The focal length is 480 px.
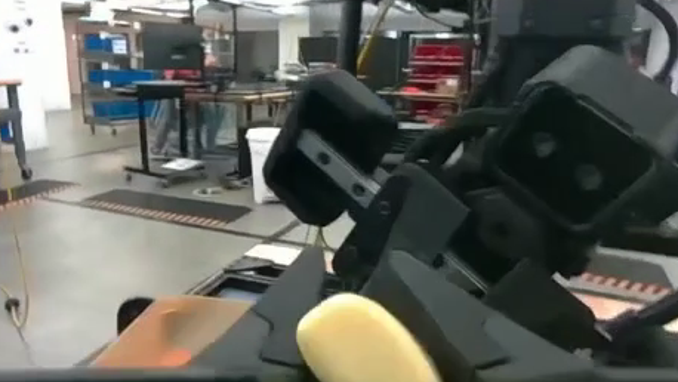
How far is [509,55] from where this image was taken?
22.8 centimetres

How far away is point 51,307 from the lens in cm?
227.8

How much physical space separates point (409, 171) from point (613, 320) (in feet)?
1.734

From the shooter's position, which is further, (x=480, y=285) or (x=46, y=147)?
(x=46, y=147)

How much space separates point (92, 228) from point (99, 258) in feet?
1.784

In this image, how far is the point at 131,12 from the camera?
5577 millimetres

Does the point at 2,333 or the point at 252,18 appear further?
the point at 252,18

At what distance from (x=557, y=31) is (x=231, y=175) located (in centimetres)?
442.7

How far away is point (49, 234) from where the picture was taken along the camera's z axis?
123.25 inches

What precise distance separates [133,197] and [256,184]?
3.505 feet

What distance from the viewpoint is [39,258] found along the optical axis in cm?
277.6

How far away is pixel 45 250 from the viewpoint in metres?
2.895

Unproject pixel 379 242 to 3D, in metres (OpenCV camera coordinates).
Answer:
(0.014, 0.018, 0.173)

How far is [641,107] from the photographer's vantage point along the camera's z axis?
0.526 ft

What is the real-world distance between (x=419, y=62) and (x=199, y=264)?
3.596 metres

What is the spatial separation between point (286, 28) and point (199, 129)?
1.794 metres

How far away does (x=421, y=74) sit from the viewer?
5399 mm

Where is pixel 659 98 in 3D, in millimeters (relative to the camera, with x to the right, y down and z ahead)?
(107, -31, 165)

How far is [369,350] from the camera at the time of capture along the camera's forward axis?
64 mm

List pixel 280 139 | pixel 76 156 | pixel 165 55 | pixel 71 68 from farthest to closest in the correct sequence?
1. pixel 71 68
2. pixel 76 156
3. pixel 165 55
4. pixel 280 139

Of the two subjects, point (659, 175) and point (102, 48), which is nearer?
point (659, 175)

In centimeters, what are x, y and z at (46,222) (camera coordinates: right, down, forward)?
(-211.2, 23.0, 333.3)

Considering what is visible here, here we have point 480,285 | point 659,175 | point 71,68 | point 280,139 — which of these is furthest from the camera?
point 71,68
